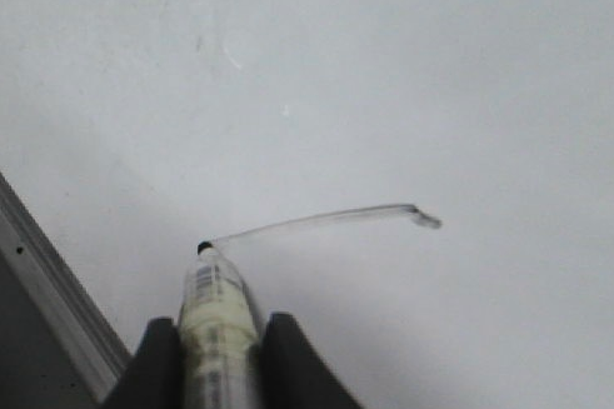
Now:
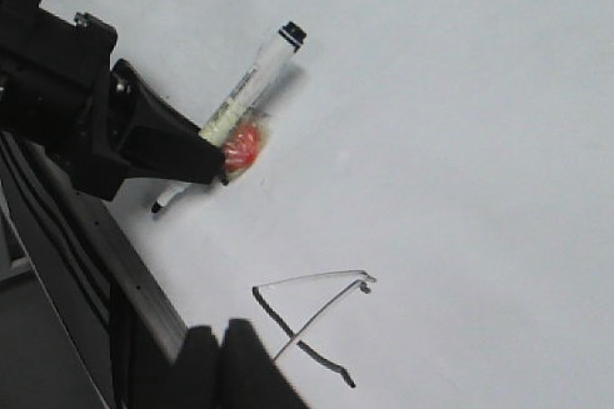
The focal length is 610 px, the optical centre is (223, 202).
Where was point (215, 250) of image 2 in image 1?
[143, 182]
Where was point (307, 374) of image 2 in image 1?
hidden
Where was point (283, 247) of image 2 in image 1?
[255, 168]
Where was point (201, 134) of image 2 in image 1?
moved
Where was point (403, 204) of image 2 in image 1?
[485, 63]
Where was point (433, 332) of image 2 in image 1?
[572, 326]
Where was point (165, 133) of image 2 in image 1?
moved
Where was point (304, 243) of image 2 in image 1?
[293, 158]
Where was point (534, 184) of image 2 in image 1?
out of view
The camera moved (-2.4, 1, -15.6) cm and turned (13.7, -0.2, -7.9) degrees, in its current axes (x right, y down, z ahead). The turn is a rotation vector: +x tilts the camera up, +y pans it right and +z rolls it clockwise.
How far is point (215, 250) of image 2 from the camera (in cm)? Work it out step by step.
In image 1: (143, 182)
Lens distortion: small
Without the rotation = (143, 182) rotated by (-13.7, 0.2, 7.9) degrees = (137, 318)
Parallax in x = 137 − 215 = -78 px
Pixels from centre = 137 − 223 = -86 px
Depth = (focal length × move right − pixels from centre × move ahead) / parallax = (610 × (-2.4) − (-86) × (-15.6)) / (-78) = (-1464 − 1341.6) / (-78) = -2805.6 / (-78) = 36.0 cm
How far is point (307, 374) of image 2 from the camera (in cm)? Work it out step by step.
In image 1: hidden, so can't triangulate
Depth ≈ 31.1 cm
